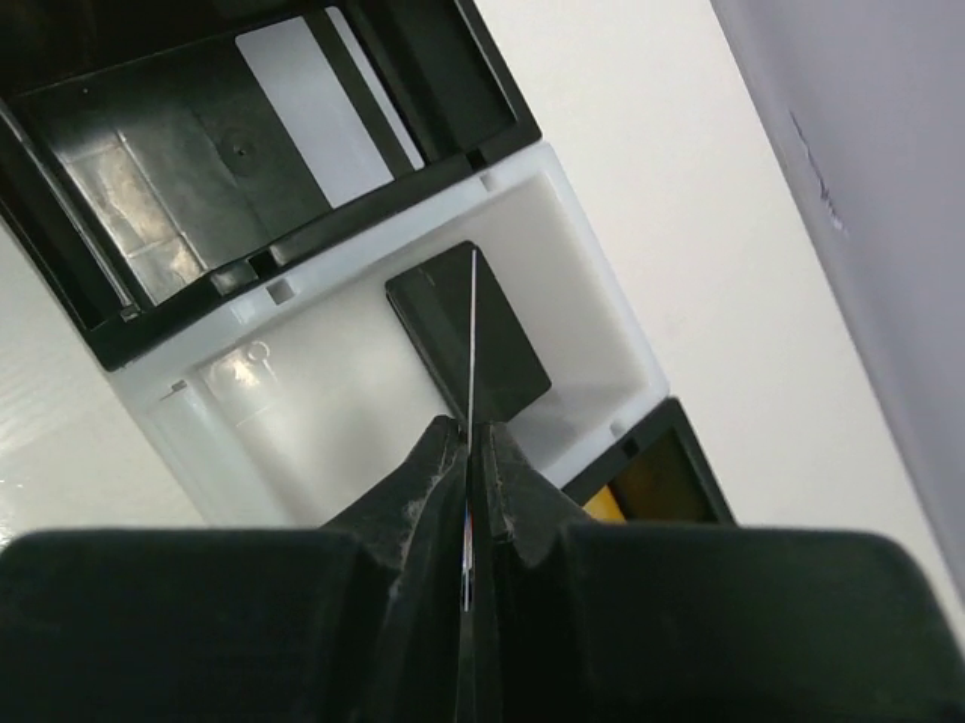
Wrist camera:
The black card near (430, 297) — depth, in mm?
285 mm
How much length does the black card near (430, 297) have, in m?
0.087 m
